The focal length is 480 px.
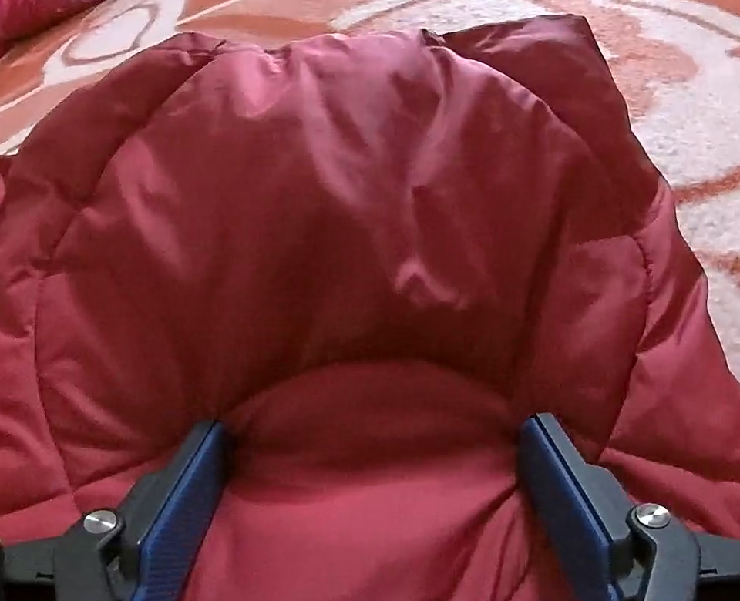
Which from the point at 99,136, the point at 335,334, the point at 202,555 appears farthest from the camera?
the point at 99,136

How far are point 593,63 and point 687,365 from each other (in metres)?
0.10

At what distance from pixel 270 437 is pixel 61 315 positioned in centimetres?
7.8

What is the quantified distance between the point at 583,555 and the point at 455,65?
0.14 metres

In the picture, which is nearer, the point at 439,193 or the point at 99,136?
the point at 439,193

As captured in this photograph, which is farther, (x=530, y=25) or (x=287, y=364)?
(x=530, y=25)

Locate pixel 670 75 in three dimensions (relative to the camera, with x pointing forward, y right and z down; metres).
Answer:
(0.255, 0.209, -0.157)

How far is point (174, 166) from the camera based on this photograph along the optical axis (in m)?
0.13

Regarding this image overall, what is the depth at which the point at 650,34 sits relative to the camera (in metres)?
0.29

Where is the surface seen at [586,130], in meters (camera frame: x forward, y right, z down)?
(0.129, 0.067, -0.052)

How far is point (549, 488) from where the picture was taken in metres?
0.09

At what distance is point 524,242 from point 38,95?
71.0 centimetres

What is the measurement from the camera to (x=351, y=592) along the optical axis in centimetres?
8.6

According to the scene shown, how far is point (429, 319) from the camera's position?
0.11 metres

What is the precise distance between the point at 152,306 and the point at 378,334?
0.207 feet

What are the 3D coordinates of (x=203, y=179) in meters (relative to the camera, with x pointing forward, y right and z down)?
(0.129, -0.048, -0.035)

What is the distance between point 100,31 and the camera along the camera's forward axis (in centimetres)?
60.8

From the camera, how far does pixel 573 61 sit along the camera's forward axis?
0.448ft

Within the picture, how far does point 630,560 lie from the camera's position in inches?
2.47

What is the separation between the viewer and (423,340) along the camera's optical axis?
0.12 meters

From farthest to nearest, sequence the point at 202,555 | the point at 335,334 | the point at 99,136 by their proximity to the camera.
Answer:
1. the point at 99,136
2. the point at 335,334
3. the point at 202,555

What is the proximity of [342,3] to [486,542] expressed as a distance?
0.47 meters

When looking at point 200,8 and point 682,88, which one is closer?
point 682,88
